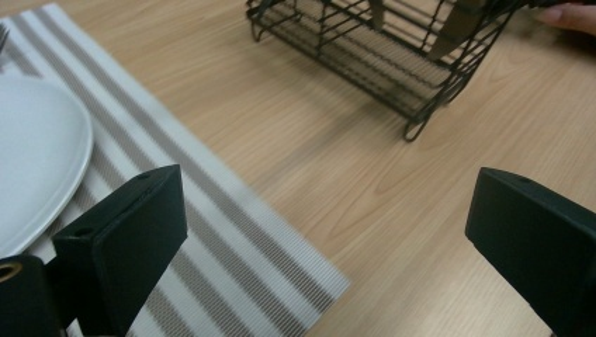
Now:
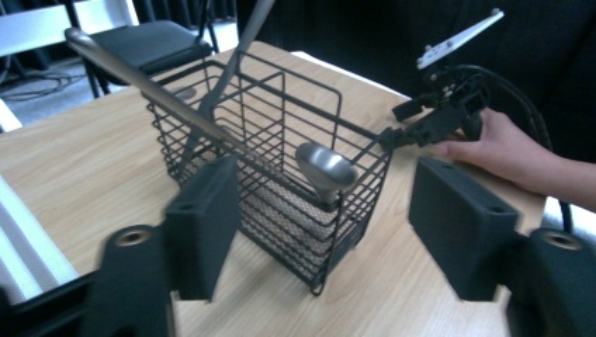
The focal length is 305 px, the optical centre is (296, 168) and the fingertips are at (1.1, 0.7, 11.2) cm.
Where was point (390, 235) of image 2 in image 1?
[485, 99]
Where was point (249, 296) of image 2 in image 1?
[337, 137]
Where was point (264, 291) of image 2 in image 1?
[353, 134]
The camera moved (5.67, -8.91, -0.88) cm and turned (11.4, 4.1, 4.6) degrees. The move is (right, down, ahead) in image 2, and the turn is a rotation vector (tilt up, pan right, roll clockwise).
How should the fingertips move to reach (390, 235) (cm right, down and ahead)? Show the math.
In image 1: (485, 99)
Lens distortion: small
With the camera's turn undone = (485, 99) rotated by (-11.4, -4.1, -4.6) degrees = (448, 149)
Shift in y = 149 - 235 = -86 px
Pixels from centre = 149 - 168 = -19 px
Depth = (focal length * move down - pixels from centre * move ahead) / shift = (305 * (-8.91) - (-19) * (-0.88)) / (-86) = (-2717.55 - 16.72) / (-86) = -2734.27 / (-86) = 31.8 cm
Right of the camera = (x - centre x) * depth / focal length = (390 - 296) * 31.8 / 305 = 9.8 cm
Down from the camera = (y - centre y) * depth / focal length = (235 - 168) * 31.8 / 305 = 7.0 cm
Offset = (right, down, depth) - fingertips = (9.8, 7.0, 31.8) - (1.1, 0.7, 11.2) = (8.7, 6.3, 20.6) cm
Between the fingers? no
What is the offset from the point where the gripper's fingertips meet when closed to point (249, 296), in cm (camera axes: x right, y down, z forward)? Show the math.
In image 1: (337, 137)
Lens distortion: small
With the camera's turn undone = (337, 137) rotated by (-11.4, -4.1, -4.6) degrees = (315, 196)
Shift in y = 196 - 296 = -100 px
Pixels from centre = 196 - 168 = 28 px
Depth = (focal length * move down - pixels from centre * move ahead) / shift = (305 * (-8.91) - 28 * (-0.88)) / (-100) = (-2717.55 - (-24.64)) / (-100) = -2692.91 / (-100) = 26.9 cm
Right of the camera ≈ -4.2 cm
Down from the camera ≈ 11.5 cm
Offset = (right, down, depth) - fingertips = (-4.2, 11.5, 26.9) - (1.1, 0.7, 11.2) = (-5.3, 10.8, 15.7) cm
Between the fingers? no
